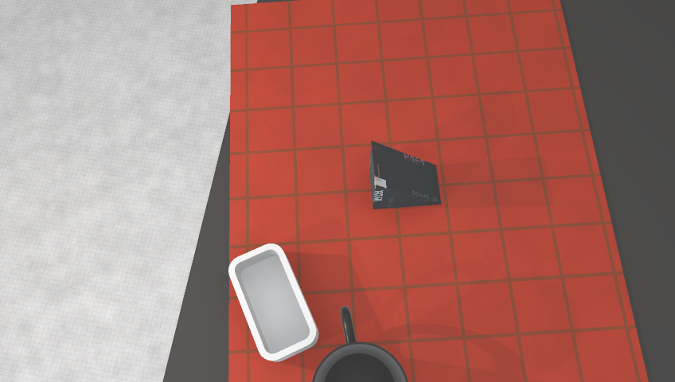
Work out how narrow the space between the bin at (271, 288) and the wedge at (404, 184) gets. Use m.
0.12 m
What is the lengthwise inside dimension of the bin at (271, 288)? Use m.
0.10 m
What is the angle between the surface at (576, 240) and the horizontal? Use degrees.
0 deg
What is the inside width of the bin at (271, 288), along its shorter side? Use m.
0.05 m
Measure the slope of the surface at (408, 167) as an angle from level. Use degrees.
47 deg
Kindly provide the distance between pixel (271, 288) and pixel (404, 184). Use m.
0.19 m
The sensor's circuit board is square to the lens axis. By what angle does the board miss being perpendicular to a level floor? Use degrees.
71 deg
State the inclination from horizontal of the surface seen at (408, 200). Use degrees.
90 deg
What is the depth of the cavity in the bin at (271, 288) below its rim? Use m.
0.03 m
